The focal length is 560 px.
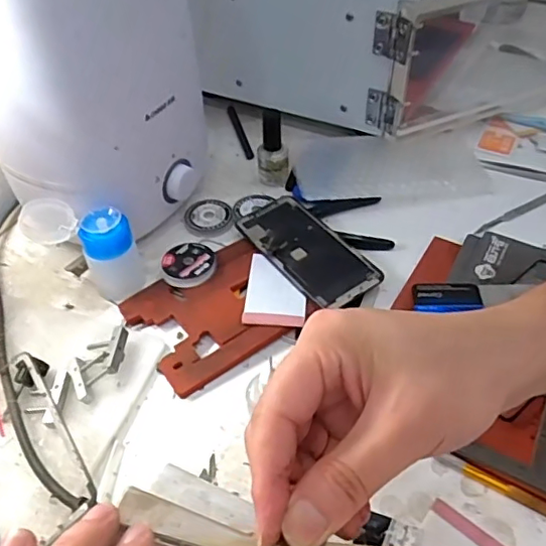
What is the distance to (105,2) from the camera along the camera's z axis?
371mm

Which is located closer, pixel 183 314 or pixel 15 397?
pixel 15 397

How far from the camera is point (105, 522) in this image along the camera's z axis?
0.200 metres

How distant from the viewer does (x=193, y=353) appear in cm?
43.6

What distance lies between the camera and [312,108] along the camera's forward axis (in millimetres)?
620

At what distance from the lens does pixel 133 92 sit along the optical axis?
0.426 meters

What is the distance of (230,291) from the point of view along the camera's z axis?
1.547 feet

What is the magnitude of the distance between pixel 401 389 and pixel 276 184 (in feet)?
1.308

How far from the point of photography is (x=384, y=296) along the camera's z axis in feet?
1.563

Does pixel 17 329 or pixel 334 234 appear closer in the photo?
pixel 17 329

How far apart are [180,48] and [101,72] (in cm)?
8.3

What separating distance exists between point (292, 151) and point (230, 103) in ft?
0.456

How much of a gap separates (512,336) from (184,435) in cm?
25.1

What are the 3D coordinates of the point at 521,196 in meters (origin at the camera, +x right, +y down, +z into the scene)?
(0.245, -0.075, 0.555)

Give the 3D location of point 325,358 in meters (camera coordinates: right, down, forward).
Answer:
(0.020, 0.033, 0.217)

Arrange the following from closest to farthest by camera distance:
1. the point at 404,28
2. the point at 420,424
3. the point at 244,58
the point at 420,424
the point at 404,28
the point at 244,58

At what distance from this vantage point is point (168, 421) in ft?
1.336

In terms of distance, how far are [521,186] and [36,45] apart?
452 millimetres

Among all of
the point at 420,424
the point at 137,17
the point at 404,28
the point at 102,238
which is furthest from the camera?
the point at 404,28

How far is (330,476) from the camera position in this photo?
20.3 cm

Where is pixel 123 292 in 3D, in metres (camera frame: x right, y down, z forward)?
(-0.129, 0.017, 0.483)

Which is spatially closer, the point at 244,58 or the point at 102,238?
the point at 102,238

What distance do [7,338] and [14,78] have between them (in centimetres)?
20.0
